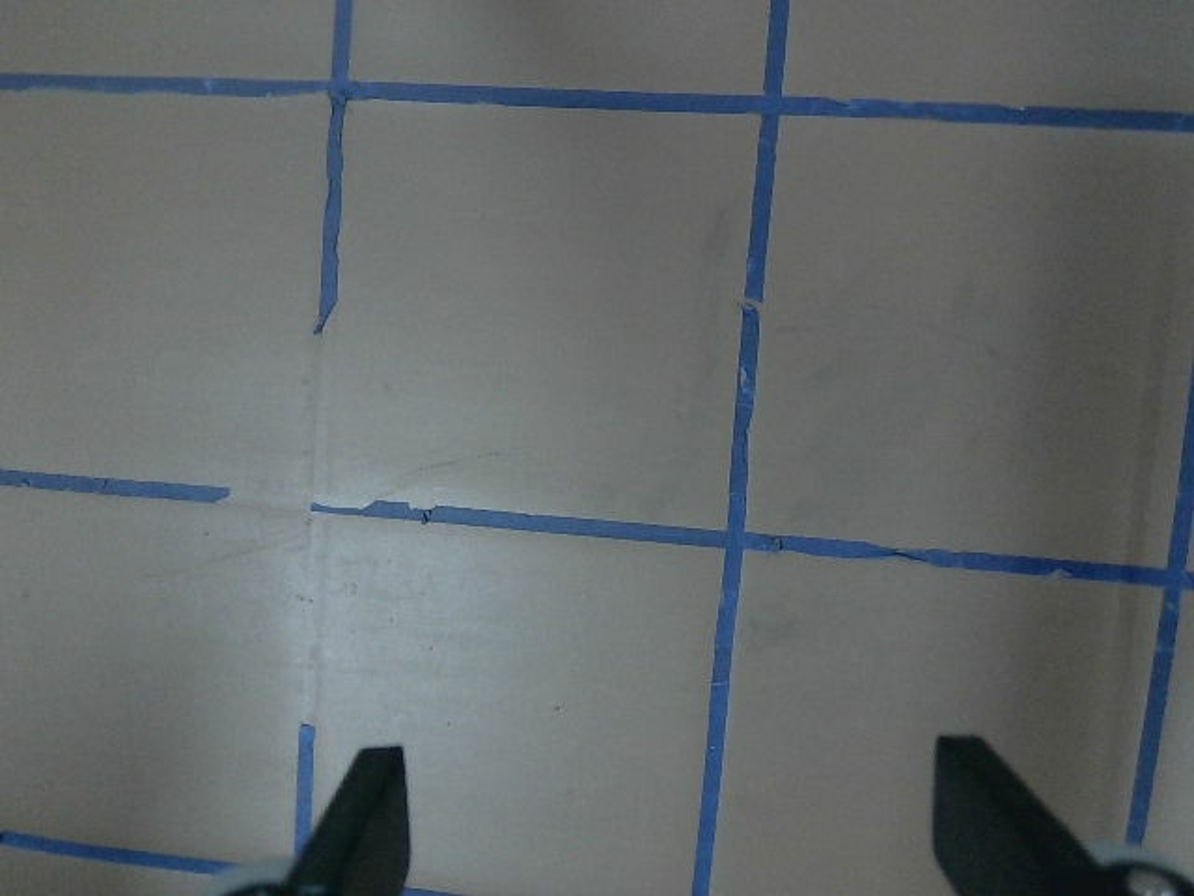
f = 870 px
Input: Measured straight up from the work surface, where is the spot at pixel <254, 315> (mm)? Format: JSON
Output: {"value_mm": 0}
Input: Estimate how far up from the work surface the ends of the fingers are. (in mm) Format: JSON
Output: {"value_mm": 338}
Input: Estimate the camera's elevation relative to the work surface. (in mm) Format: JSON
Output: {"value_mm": 493}
